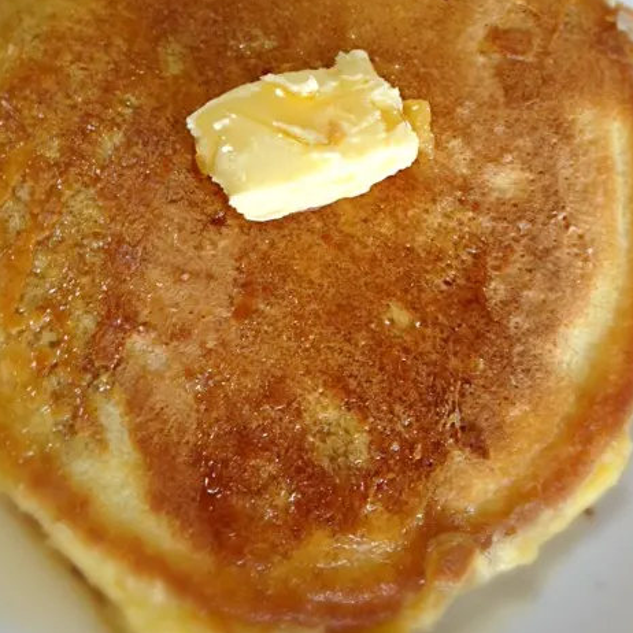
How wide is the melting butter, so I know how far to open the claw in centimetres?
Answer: That'd be about 2.1 cm.
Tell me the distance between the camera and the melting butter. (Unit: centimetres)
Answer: Somewhere near 25.4 cm.
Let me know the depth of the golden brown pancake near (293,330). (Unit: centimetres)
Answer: Its depth is about 25.8 cm.
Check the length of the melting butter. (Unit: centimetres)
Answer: Approximately 3.6 cm.
